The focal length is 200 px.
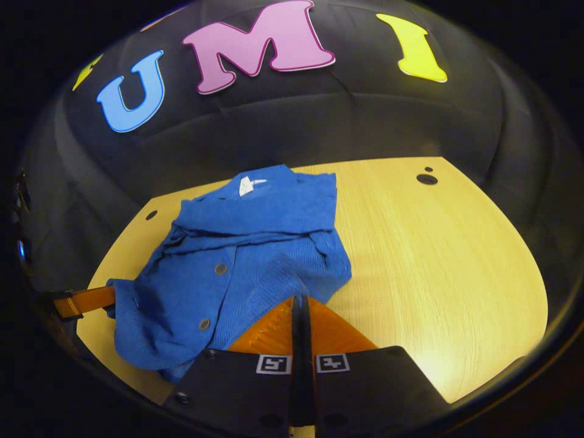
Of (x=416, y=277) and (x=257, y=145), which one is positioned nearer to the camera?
(x=416, y=277)

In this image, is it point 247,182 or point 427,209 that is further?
point 247,182

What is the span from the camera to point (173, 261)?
0.317 metres

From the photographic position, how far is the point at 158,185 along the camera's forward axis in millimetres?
666

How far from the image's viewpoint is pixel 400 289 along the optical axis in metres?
0.203

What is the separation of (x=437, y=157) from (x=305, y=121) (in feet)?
1.340

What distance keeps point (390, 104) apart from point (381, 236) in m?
0.390

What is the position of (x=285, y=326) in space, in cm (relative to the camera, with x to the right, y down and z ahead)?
(-0.5, 7.1, 10.2)

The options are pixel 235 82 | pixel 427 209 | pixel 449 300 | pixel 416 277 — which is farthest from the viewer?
pixel 235 82

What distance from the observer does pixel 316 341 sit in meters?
0.084

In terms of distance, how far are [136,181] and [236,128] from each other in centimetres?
53.9

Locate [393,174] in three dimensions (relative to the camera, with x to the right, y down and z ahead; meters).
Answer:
(0.240, -0.120, 0.424)

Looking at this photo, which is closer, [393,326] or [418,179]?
[393,326]

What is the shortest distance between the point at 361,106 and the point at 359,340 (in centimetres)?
52.2

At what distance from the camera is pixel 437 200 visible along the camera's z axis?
0.311 m

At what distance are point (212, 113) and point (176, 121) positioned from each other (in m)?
0.125

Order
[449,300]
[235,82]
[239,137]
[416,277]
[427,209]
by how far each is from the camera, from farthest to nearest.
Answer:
1. [239,137]
2. [235,82]
3. [427,209]
4. [416,277]
5. [449,300]

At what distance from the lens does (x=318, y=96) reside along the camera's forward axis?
396mm

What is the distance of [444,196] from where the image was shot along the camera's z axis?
0.316m

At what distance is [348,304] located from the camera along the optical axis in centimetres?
20.7

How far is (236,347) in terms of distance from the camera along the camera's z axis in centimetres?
7.8

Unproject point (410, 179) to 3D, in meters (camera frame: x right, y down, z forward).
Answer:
(0.271, -0.105, 0.393)

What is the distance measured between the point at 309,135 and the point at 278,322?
0.510m
